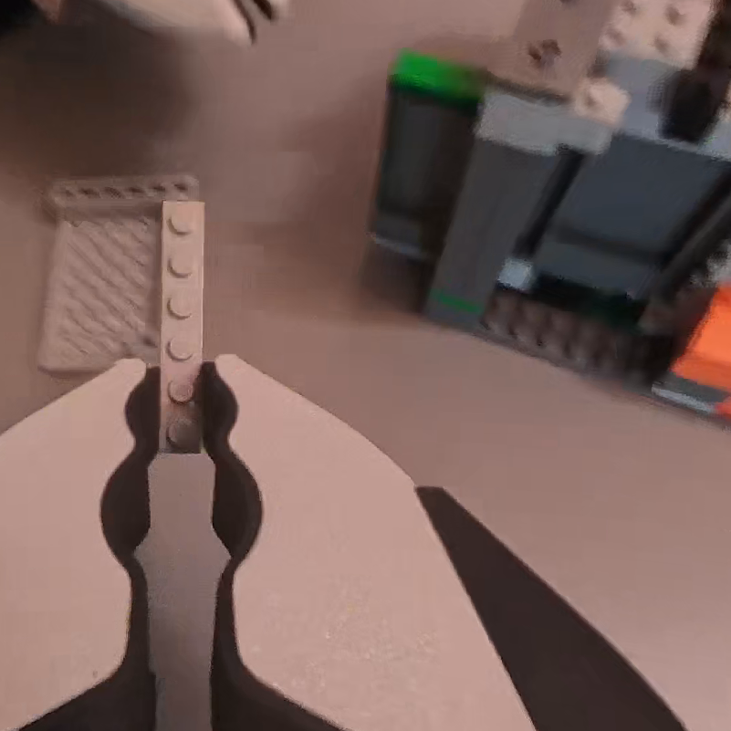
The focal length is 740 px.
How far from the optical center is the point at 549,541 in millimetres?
214

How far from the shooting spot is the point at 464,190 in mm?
184

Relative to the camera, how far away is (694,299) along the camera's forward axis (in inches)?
8.55

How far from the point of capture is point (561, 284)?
240 mm

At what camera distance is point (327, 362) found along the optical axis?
23.2cm

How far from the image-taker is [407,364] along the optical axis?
23.4 centimetres

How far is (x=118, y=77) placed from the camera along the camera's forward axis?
276 millimetres

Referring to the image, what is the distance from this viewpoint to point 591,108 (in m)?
0.154

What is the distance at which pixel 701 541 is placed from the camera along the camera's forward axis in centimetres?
21.8
